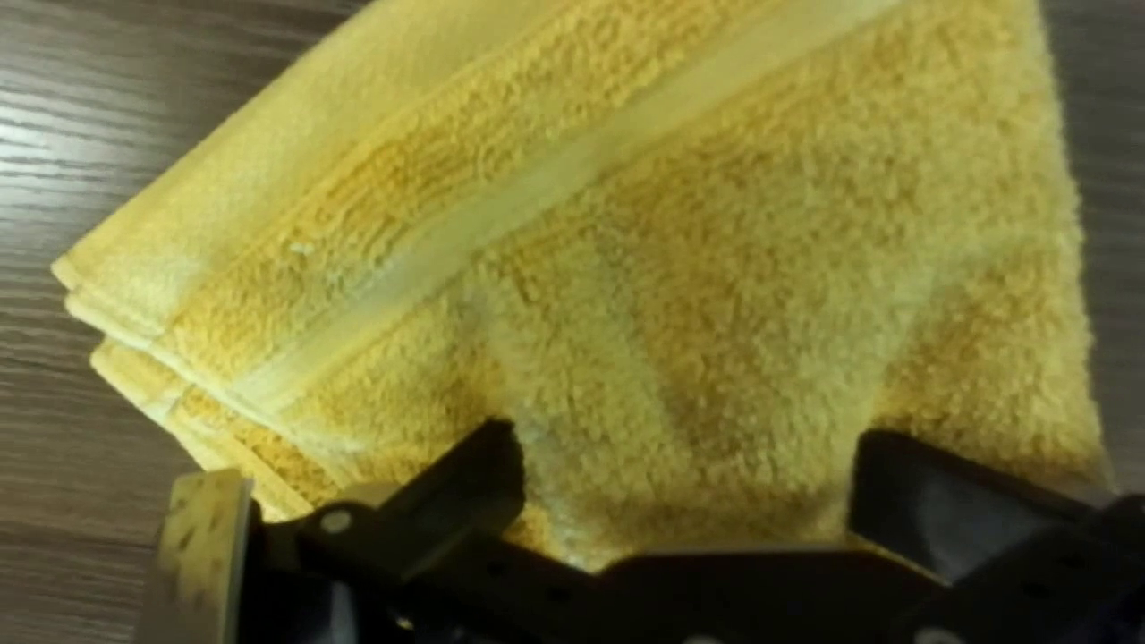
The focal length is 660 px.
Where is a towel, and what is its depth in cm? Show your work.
Position in the image: (716, 295)
Endpoints: (63, 284), (1081, 284)
Size in the image = 1081 - 63 = 1018 px
True size: about 19.7 cm
Distance = focal length * true size / size in the image = 660 * 19.7 / 1018 = 12.8 cm
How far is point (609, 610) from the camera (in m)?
0.076
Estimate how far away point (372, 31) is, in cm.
11.6
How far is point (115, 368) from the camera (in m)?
0.144
